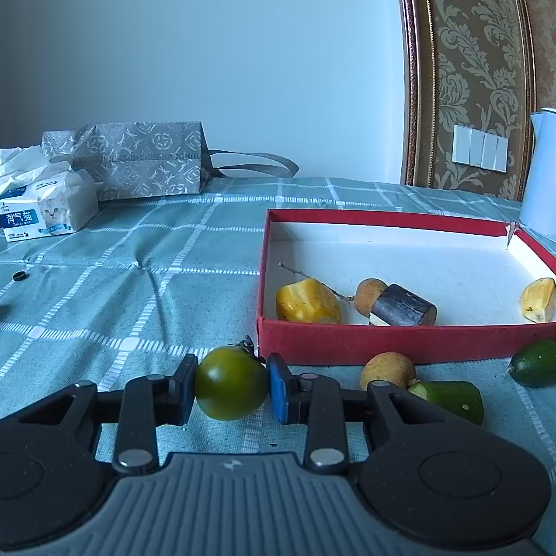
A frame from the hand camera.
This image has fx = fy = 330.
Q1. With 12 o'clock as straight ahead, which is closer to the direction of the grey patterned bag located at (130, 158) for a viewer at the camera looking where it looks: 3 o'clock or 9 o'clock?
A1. 9 o'clock.

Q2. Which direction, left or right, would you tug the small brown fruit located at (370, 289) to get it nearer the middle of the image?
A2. Left.

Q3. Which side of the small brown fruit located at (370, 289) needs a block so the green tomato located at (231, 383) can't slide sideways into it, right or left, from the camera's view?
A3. Left.

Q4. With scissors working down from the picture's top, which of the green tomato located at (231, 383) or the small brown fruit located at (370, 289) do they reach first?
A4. The small brown fruit.

